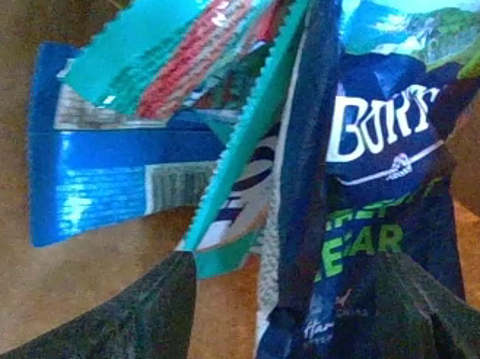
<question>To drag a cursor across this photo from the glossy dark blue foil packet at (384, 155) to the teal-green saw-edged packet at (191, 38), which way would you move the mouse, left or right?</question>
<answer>left</answer>
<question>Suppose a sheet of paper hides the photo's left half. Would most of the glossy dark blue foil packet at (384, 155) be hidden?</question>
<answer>no</answer>
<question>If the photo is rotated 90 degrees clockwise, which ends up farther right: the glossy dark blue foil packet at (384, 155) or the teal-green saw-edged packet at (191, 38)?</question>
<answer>the teal-green saw-edged packet</answer>
